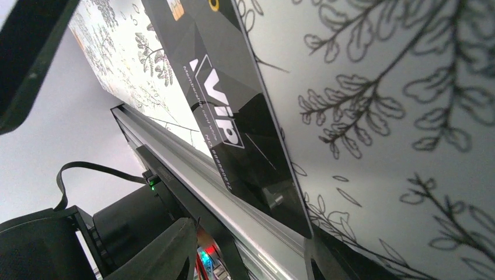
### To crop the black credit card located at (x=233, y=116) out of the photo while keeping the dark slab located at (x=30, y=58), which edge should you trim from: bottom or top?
Bottom

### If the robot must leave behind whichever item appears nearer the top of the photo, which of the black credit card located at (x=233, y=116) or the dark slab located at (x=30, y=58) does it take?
The black credit card

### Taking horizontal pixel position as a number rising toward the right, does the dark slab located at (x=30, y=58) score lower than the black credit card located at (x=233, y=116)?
Yes

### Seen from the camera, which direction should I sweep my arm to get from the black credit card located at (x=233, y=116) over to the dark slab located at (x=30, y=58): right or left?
Left

